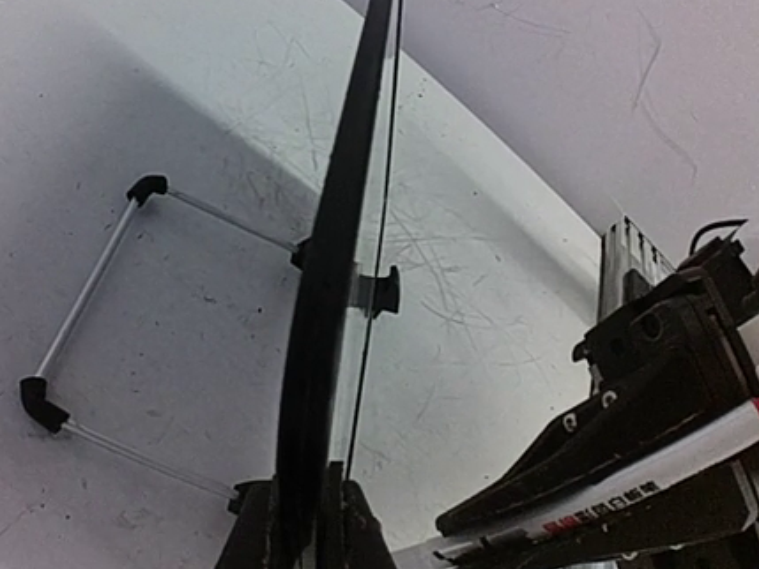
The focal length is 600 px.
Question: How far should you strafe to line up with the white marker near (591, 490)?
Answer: Right: 7.0 cm.

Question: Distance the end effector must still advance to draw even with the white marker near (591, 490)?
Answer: 2.1 cm.

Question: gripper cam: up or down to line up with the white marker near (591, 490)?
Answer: Down.

